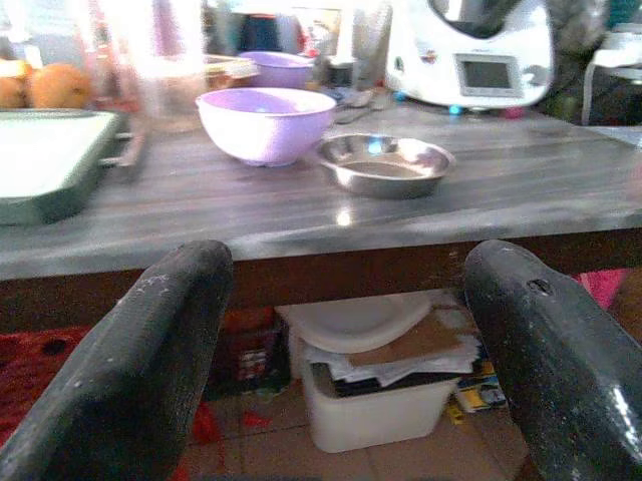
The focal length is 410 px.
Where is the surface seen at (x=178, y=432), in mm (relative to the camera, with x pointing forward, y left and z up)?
(70, 25, -33)

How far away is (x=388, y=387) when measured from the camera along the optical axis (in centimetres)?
78.2

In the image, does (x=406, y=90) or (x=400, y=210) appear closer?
(x=400, y=210)

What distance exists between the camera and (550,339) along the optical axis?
0.214 ft

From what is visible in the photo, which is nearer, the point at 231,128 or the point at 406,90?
the point at 231,128

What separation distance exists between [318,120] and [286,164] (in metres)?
0.060

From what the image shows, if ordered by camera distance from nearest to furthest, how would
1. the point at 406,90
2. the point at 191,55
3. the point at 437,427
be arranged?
the point at 191,55 → the point at 406,90 → the point at 437,427

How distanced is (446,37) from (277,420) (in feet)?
2.884

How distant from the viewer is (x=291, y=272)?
31.5 centimetres

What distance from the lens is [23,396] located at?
0.451m

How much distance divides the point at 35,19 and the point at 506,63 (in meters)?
0.780

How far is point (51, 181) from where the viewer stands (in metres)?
0.313

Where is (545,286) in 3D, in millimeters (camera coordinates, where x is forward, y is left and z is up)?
(74, -40, -8)

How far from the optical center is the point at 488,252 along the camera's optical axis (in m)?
0.094

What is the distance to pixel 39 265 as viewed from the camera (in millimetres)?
264

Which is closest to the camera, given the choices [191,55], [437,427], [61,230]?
[61,230]

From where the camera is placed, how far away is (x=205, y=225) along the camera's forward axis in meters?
0.309

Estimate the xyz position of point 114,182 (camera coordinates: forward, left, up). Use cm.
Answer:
(37.1, 19.2, 5.2)

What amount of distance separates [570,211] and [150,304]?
39.8 cm

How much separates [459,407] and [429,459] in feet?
0.513

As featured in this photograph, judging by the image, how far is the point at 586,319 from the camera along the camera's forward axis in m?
0.065

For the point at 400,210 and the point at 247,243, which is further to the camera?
the point at 400,210
